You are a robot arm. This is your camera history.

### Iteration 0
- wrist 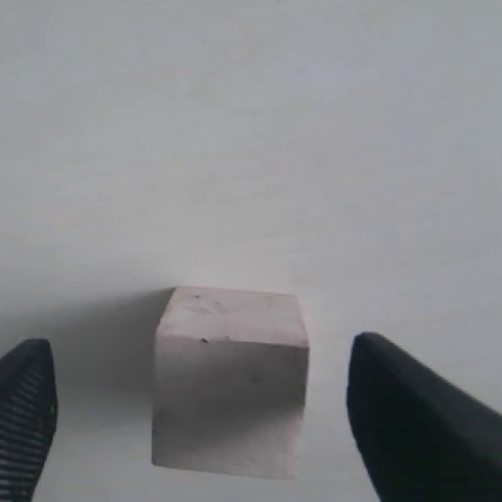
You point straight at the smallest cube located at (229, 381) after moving 0.7 cm to the right and 1.0 cm down.

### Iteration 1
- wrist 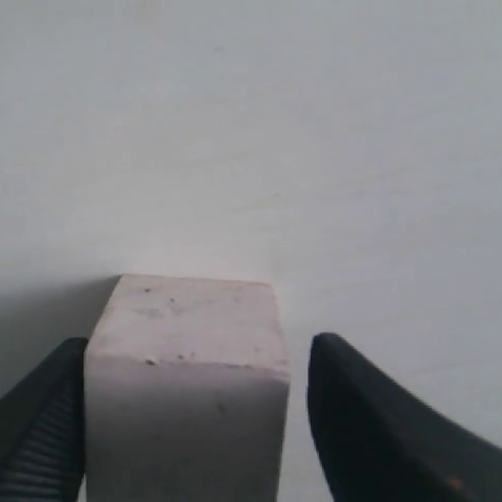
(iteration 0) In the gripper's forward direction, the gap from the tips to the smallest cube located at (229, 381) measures 1.1 cm.
